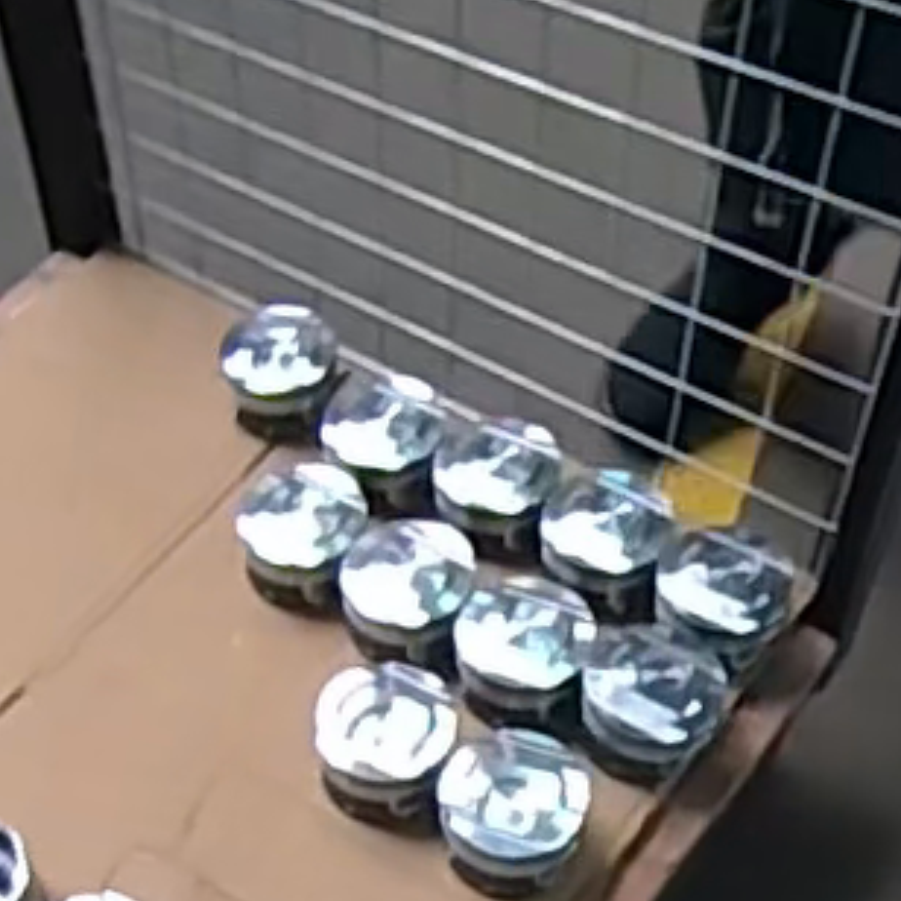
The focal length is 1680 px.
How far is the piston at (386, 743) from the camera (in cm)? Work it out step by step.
Opposite edges: (391, 662), (391, 825)
Real span ≈ 10.1 cm
Apparent span = 825 - 662 = 163 px
Distance from the camera = focal length * real span / apparent span = 1680 * 10.1 / 163 = 104.1 cm
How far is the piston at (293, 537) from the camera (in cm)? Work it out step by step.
Opposite edges: (304, 458), (304, 614)
Real span ≈ 10.8 cm
Apparent span = 614 - 458 = 156 px
Distance from the camera = focal length * real span / apparent span = 1680 * 10.8 / 156 = 116.3 cm
